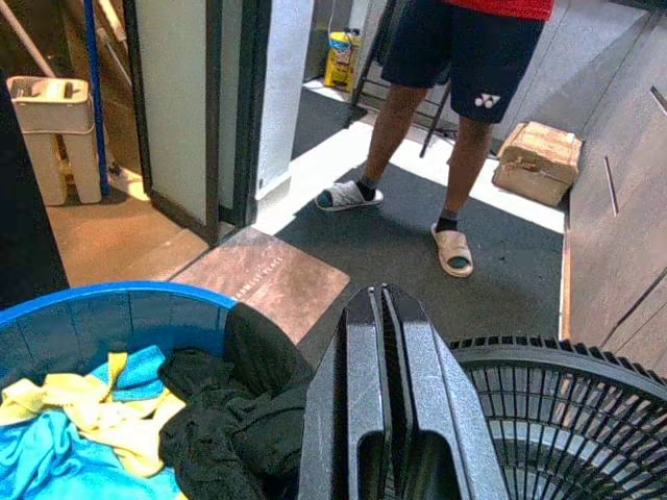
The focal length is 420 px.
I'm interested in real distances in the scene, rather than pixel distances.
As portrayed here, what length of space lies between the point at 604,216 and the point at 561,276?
0.854ft

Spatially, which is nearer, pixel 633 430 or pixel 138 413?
pixel 633 430

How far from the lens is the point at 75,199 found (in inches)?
51.44

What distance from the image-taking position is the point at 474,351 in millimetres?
299

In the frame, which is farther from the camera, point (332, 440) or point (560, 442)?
point (560, 442)

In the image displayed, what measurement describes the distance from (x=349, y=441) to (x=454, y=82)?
1229 millimetres

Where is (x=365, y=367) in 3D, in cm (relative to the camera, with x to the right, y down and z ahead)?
(0.6, 2.2, 7.8)

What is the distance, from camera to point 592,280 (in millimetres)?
1159

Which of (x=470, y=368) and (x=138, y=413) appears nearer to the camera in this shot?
(x=470, y=368)

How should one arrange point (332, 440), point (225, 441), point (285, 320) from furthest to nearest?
point (285, 320)
point (225, 441)
point (332, 440)

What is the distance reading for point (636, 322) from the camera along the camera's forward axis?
2.774 feet

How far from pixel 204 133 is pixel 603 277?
1.086 meters

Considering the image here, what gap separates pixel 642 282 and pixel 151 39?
1.244m

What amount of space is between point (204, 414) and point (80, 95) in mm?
1104

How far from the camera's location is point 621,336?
881 mm

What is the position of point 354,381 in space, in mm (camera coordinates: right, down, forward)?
(4, 24, 75)

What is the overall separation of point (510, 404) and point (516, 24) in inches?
39.44

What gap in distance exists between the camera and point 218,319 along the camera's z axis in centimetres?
42.3

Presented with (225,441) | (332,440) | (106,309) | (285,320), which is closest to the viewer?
(332,440)

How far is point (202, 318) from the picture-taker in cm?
42.8

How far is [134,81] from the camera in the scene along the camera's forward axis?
1.120 m

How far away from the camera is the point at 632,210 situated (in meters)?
1.106

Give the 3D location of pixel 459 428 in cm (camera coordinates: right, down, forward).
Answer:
(2.1, 3.0, 6.9)
